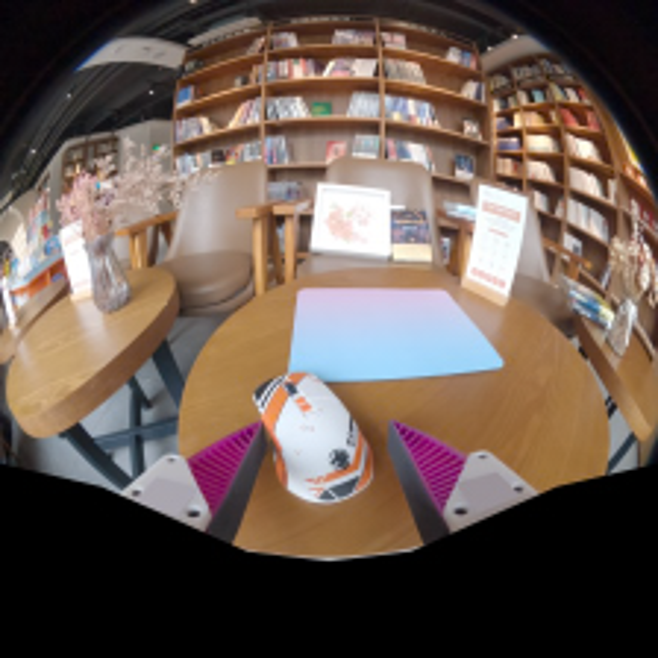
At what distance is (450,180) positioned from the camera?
5.280 ft

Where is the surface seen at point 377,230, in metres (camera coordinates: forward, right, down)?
(0.881, 0.175, -0.355)

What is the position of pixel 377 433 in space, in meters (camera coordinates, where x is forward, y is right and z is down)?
(0.204, 0.041, 0.090)

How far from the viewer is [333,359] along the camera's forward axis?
280 millimetres

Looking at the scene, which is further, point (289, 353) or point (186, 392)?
point (289, 353)

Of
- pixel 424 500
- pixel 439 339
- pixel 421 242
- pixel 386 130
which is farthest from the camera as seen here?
pixel 386 130

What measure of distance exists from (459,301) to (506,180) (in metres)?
3.600

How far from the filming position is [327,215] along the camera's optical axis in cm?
88.8

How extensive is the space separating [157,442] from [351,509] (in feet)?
2.621

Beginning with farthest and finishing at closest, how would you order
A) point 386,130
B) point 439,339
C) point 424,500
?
point 386,130 → point 439,339 → point 424,500

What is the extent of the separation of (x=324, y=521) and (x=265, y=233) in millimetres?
809

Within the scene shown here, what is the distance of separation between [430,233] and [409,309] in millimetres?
642

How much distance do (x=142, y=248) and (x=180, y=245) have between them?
203 mm

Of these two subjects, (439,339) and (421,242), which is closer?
(439,339)

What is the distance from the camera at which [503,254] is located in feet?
1.232

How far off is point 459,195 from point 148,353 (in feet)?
7.671

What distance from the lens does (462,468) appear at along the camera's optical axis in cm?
8.8

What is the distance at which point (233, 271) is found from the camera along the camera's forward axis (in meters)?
0.765

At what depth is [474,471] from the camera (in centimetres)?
8.3

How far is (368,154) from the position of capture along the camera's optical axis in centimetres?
147.4

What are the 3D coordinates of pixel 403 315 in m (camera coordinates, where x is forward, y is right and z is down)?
(0.360, 0.107, -0.018)

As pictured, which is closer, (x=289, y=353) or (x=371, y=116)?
(x=289, y=353)

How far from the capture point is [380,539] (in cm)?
12.6
